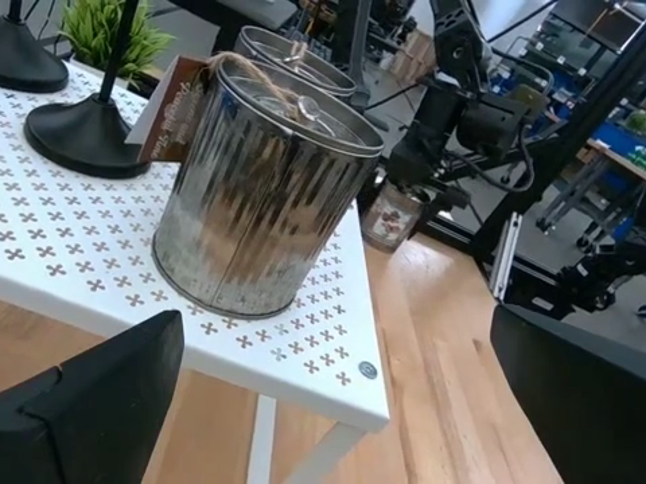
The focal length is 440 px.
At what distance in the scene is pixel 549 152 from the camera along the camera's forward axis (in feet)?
2.343

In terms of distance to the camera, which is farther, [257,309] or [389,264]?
[389,264]

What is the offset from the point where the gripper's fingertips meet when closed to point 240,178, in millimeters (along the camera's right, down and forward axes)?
(-33, -44, 49)

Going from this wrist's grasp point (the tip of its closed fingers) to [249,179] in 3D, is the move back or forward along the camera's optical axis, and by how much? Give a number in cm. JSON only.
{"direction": "forward", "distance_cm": 4.8}

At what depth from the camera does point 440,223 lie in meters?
0.822

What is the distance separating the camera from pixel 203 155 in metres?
0.164

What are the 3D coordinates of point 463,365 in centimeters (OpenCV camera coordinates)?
(16.3, 14.3, 51.6)

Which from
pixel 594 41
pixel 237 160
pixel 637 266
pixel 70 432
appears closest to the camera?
pixel 70 432

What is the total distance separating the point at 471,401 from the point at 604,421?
0.428 meters

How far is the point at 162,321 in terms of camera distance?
9.4 cm

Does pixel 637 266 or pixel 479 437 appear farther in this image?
pixel 637 266

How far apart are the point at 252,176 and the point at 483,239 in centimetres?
71.0

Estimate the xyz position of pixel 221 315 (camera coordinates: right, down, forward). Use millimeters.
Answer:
(-45, 32, 190)

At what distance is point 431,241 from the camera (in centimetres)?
77.5

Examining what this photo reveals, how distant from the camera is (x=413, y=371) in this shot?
46.0cm

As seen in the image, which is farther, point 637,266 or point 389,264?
point 637,266

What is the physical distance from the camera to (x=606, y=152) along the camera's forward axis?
388.0 centimetres

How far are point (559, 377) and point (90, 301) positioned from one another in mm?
154

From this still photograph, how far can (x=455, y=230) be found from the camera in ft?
2.707

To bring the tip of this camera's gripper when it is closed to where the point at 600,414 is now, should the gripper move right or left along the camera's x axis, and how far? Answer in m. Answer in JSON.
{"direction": "right", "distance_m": 0.044}

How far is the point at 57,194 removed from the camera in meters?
0.198

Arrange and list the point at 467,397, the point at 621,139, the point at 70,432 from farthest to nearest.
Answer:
the point at 621,139 → the point at 467,397 → the point at 70,432

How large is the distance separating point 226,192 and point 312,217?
34 mm

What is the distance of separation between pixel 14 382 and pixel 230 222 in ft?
0.658

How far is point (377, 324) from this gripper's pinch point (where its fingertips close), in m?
0.397

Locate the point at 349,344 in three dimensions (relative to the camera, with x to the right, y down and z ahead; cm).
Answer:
(1.3, 5.1, 21.8)

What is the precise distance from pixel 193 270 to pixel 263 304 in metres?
0.035
